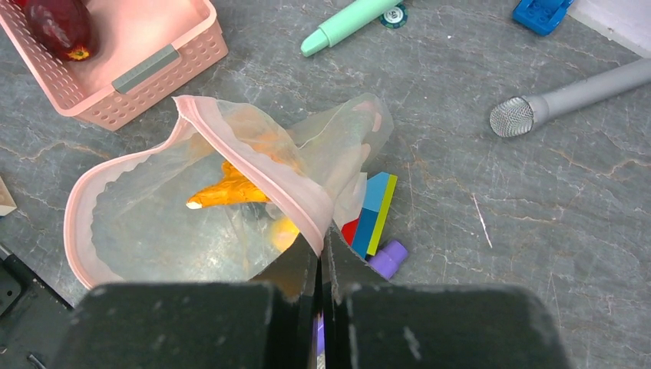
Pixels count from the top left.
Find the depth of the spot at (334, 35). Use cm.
43.1 centimeters.

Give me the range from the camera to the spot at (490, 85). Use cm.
43.8 centimeters.

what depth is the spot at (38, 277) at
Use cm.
41.3 centimeters.

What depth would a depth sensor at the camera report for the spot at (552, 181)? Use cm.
41.3 centimeters.

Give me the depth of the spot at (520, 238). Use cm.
40.2 centimeters.

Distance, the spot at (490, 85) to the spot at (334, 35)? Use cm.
21.7 centimeters.

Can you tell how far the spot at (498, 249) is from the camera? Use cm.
40.1 centimeters.

